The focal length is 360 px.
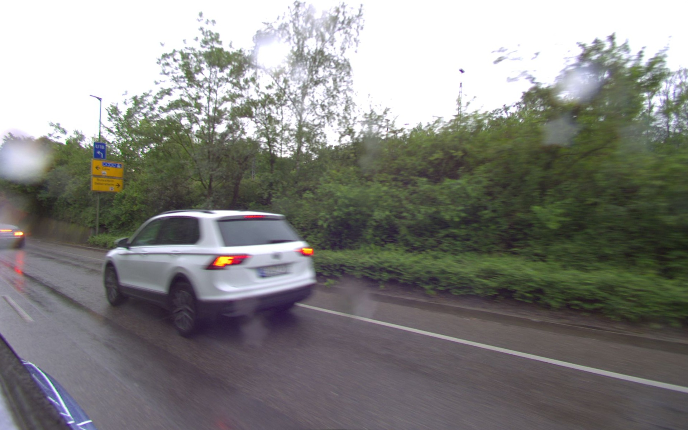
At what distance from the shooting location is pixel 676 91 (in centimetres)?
485

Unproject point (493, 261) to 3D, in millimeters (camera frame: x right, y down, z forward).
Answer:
(2625, 788, 6077)

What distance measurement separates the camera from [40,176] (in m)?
26.7

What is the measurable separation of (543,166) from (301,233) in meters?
4.94

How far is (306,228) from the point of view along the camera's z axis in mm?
3818

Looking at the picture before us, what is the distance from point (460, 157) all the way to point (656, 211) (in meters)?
4.67

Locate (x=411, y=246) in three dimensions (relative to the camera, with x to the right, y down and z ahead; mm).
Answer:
(1568, 683, 7684)

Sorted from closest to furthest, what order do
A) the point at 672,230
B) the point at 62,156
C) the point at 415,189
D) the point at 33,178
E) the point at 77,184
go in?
the point at 672,230, the point at 415,189, the point at 77,184, the point at 33,178, the point at 62,156

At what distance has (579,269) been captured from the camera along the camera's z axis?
536 centimetres

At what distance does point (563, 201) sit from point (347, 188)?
5.17 meters

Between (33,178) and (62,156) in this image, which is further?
(62,156)

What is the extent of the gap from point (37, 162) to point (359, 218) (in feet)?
100

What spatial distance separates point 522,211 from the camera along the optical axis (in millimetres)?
6944

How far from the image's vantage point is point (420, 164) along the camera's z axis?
356 inches

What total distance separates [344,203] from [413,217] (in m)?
2.21

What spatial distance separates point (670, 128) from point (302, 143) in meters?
9.60

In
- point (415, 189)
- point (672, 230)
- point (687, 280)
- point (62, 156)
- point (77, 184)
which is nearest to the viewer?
point (687, 280)

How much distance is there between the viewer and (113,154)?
2322cm

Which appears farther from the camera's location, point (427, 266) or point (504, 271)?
point (427, 266)

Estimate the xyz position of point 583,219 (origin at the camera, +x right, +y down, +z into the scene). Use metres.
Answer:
(3.97, 0.09, 5.79)

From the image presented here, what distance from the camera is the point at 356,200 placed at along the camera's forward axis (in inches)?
349

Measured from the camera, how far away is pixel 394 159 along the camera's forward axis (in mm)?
11112

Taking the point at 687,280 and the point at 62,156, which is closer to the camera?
the point at 687,280
